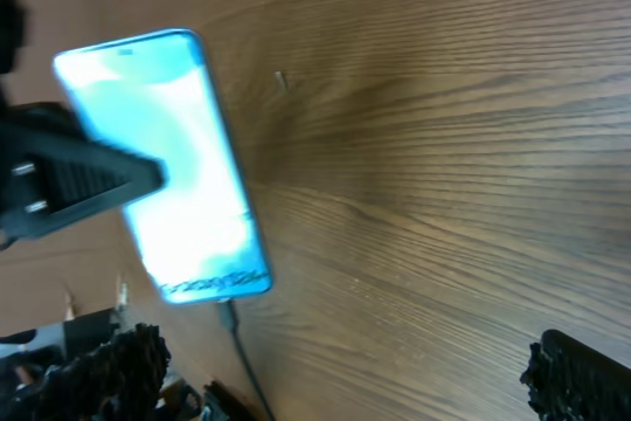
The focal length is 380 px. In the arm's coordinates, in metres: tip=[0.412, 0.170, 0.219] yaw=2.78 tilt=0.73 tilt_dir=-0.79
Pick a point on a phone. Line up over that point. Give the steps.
Phone: at (136, 80)
Spot straight below the gripper: (557, 222)
Gap right in the picture ≈ -0.157 m
Gap up in the picture ≈ 0.084 m
Picture right, in the arm's axes = (cos(yaw), sin(yaw)) = (cos(2.78), sin(2.78)) = (-0.935, 0.354)
Picture up, in the arm's axes = (-sin(yaw), cos(yaw)) = (-0.354, -0.935)
Move = gap right * picture right + gap up * picture up = -0.157 * (-0.935, 0.354) + 0.084 * (-0.354, -0.935) = (0.117, -0.134) m
Target = tip + move = (0.412, 0.170) + (0.117, -0.134) = (0.529, 0.036) m
Distance to move = sqrt(0.117^2 + (-0.134)^2) = 0.178 m
Already lined up (within 0.02 m)? 0.178 >= 0.02, so no
